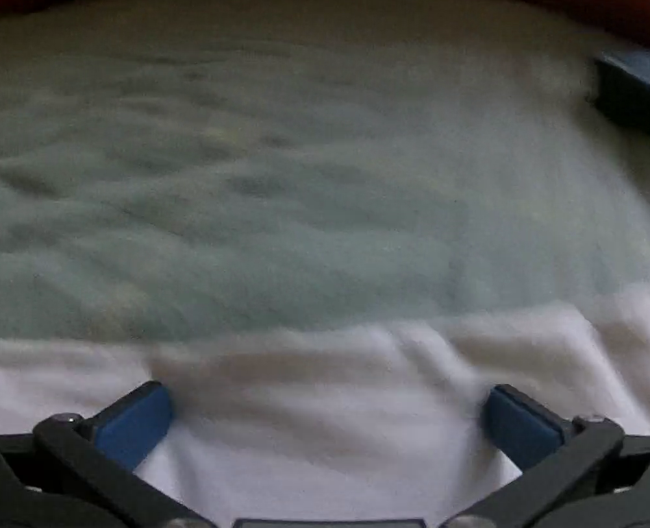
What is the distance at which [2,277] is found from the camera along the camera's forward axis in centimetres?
16.5

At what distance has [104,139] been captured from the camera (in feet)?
0.745

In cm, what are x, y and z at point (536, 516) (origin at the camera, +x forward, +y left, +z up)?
(6.1, -3.2, -3.8)

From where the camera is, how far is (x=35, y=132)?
0.759 ft

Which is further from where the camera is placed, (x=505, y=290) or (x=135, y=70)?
(x=135, y=70)

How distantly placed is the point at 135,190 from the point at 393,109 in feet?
0.463

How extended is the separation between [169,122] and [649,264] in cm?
24.9

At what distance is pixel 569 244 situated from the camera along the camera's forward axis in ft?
0.644

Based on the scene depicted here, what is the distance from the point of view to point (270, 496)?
0.391 ft

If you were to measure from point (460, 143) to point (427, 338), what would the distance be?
124 mm

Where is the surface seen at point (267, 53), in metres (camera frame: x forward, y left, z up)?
(0.291, 0.037, 0.136)

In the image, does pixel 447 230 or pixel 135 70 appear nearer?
pixel 447 230

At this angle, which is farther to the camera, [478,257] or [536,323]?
[478,257]

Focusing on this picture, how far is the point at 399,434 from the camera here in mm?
134

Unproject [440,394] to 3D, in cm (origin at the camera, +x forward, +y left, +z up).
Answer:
(14.4, -3.6, -4.0)

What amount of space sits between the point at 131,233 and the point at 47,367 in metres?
0.067

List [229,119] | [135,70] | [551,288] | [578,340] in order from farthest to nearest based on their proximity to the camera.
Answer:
1. [135,70]
2. [229,119]
3. [551,288]
4. [578,340]

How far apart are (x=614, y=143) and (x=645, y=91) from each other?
4.7 centimetres

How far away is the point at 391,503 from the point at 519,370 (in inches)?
2.48

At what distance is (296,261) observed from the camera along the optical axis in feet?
0.591

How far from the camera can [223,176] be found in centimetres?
21.1

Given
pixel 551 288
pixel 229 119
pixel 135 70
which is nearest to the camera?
pixel 551 288

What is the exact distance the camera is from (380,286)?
17.4 centimetres
